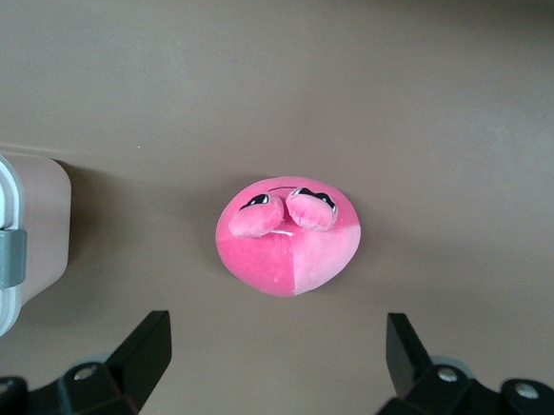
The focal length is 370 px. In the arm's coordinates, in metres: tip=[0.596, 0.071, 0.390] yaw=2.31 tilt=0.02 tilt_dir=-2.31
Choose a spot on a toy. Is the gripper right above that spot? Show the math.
Toy: pixel (288, 233)
Where the gripper would land: (295, 221)
Error right in the picture ≈ -0.006 m
Error up in the picture ≈ -0.014 m
Picture right, in the arm's axes = (cos(yaw), sin(yaw)) = (cos(2.31), sin(2.31)) = (-0.674, 0.739)
Picture up, in the arm's axes = (-sin(yaw), cos(yaw)) = (-0.739, -0.674)
Move = error right · picture right + error up · picture up = -0.006 · (-0.674, 0.739) + (-0.014) · (-0.739, -0.674) = (0.014, 0.005) m
Target = tip + move = (0.596, 0.071) + (0.014, 0.005) = (0.610, 0.076) m
Length of the move = √(0.014² + 0.005²) = 0.015 m
Lined up (within 0.02 m)? 0.015 < 0.02, so yes
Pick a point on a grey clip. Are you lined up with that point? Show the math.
Grey clip: pixel (13, 239)
Where the gripper would land: (295, 221)
Error right in the picture ≈ -0.304 m
Error up in the picture ≈ -0.015 m
Picture right, in the arm's axes = (cos(yaw), sin(yaw)) = (cos(2.31), sin(2.31)) = (-0.674, 0.739)
Picture up, in the arm's axes = (-sin(yaw), cos(yaw)) = (-0.739, -0.674)
Move = error right · picture right + error up · picture up = -0.304 · (-0.674, 0.739) + (-0.015) · (-0.739, -0.674) = (0.216, -0.215) m
Target = tip + move = (0.596, 0.071) + (0.216, -0.215) = (0.812, -0.144) m
Length of the move = √(0.216² + (-0.215)²) = 0.305 m
Lined up (within 0.02 m)? 0.305 ≥ 0.02, so no
